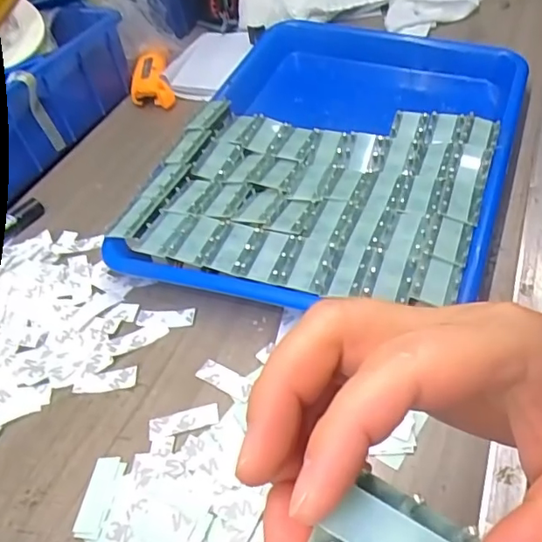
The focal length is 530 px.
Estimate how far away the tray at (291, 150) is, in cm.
41.4
